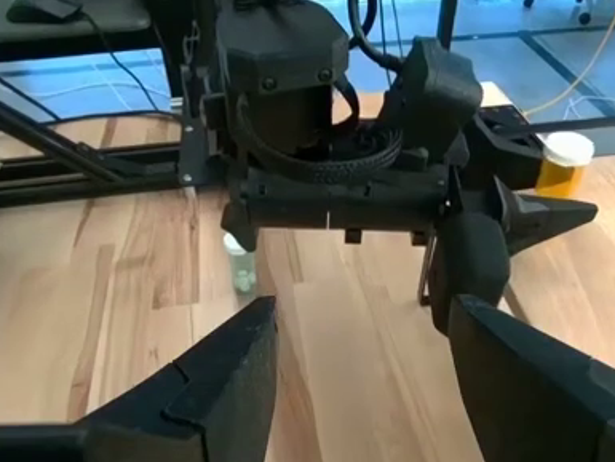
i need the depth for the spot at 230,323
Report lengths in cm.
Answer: around 9.2 centimetres
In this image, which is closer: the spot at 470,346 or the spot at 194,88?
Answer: the spot at 470,346
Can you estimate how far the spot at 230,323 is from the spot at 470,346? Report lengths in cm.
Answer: around 4.3 centimetres
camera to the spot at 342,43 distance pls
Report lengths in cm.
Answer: around 24.8 centimetres
